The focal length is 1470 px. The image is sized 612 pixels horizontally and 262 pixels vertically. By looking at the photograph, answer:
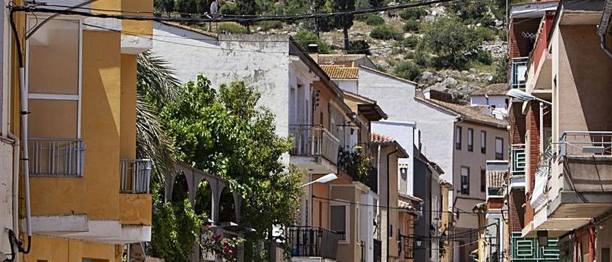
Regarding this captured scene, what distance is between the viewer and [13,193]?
19061 mm

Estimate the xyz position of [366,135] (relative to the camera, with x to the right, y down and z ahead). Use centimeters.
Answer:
(267, 22, 6477)

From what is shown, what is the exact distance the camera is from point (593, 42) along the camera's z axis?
26166 mm

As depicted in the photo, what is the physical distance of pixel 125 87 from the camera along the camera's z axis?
24.8m

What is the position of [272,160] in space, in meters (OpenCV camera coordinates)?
(-0.83, 0.75, 36.99)

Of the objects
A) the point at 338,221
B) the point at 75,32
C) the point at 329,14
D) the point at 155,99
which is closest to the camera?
the point at 329,14

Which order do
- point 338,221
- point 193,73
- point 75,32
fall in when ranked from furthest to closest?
point 338,221 → point 193,73 → point 75,32

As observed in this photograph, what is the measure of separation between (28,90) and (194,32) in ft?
75.9

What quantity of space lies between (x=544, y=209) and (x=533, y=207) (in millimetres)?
3447

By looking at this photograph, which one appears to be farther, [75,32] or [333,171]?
[333,171]

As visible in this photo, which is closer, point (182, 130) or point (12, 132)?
point (12, 132)

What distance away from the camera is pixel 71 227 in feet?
68.0

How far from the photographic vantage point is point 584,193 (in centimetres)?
2357

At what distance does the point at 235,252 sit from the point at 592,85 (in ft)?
35.9

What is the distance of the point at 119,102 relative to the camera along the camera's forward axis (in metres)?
22.6

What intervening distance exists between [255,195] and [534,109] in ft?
23.9

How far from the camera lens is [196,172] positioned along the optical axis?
30710mm

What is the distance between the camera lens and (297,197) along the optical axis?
127 ft

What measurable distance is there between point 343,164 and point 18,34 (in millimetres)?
35503

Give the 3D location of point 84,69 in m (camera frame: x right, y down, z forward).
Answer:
(-3.33, -0.93, 22.37)

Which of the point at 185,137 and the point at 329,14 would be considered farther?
the point at 185,137

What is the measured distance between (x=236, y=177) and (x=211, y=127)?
4.86 feet

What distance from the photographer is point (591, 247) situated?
2944 cm
